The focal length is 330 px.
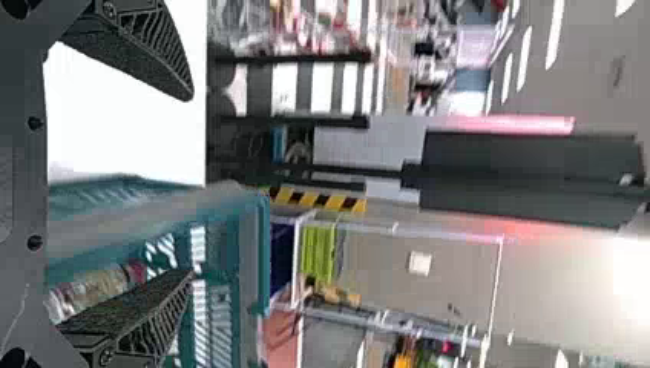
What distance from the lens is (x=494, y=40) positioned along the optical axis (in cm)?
145.1

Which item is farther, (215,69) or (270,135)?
(270,135)

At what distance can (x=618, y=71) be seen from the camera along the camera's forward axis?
10.358 feet

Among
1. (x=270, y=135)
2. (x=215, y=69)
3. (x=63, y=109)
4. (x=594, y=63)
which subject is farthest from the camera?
(x=594, y=63)

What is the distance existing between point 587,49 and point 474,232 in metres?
3.37

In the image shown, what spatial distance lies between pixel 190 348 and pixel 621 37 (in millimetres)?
4386

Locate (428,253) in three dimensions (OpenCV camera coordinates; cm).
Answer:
(65.0, 44.8, 208.7)

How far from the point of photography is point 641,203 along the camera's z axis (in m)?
1.07

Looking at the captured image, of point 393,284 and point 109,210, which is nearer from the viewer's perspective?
point 109,210

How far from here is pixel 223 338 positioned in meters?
0.52

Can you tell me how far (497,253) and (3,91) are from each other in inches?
86.51

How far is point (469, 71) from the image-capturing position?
28.024 feet

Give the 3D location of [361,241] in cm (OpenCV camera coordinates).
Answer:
(24.2, 39.8, 224.8)

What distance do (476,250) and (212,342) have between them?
1.82 metres

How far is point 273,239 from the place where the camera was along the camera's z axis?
1.99 meters

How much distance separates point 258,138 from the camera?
223.3cm

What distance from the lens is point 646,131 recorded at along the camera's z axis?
8.747 ft

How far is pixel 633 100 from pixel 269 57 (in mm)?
3209

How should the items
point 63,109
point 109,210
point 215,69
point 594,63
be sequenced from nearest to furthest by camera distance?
point 109,210 < point 63,109 < point 215,69 < point 594,63

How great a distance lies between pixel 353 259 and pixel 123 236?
212.3 centimetres

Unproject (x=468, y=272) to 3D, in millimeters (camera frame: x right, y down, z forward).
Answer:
(871, 545, 2011)

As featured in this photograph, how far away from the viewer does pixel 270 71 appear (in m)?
2.45

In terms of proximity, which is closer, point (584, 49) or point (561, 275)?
point (561, 275)
